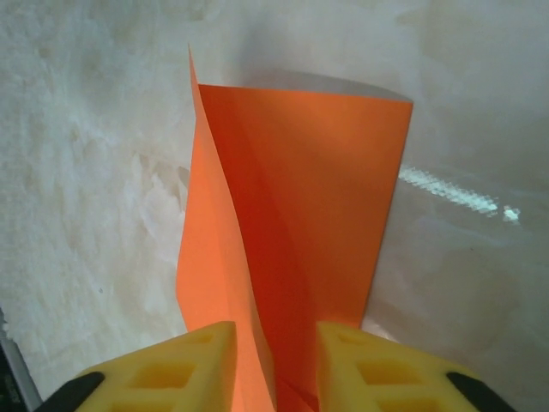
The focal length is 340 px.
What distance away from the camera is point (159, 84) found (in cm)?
16.4

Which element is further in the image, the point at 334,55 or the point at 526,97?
the point at 334,55

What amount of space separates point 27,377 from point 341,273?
1.284ft

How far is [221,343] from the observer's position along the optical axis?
7.6 cm

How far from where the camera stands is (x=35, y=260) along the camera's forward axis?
30.1cm

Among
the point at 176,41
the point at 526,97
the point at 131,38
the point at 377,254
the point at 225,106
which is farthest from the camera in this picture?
the point at 131,38

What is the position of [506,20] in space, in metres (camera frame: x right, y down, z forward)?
(0.053, -0.043, 0.076)

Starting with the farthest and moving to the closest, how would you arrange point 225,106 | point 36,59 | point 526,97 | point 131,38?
point 36,59 > point 131,38 > point 225,106 > point 526,97

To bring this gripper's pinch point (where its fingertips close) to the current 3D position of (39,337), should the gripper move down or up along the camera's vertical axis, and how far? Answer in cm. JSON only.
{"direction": "down", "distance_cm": 8.2}

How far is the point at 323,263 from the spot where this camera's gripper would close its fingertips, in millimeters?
26

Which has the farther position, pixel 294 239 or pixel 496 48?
pixel 294 239

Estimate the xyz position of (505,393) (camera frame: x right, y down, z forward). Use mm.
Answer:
(55, 44, 80)

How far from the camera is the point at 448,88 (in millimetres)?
85

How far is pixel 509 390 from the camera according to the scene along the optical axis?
8.0 cm

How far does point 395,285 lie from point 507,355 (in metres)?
0.030

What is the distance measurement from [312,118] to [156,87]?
0.100m

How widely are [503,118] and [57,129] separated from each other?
281 mm

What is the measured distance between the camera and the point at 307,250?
0.107 m

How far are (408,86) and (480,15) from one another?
2.1 centimetres

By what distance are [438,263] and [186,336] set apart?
0.067 m

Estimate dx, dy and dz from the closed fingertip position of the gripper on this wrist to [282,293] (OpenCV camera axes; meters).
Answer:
(0.002, -0.007, 0.020)

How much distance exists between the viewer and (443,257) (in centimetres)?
8.7

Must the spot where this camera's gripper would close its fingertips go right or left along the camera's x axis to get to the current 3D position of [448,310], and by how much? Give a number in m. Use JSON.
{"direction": "right", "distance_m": 0.045}

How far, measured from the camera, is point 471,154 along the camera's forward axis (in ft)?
0.269

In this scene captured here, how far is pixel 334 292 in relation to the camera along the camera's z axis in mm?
102

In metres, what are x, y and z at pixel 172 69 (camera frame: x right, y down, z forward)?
(-0.048, -0.066, 0.157)

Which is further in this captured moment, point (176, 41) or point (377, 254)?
point (176, 41)
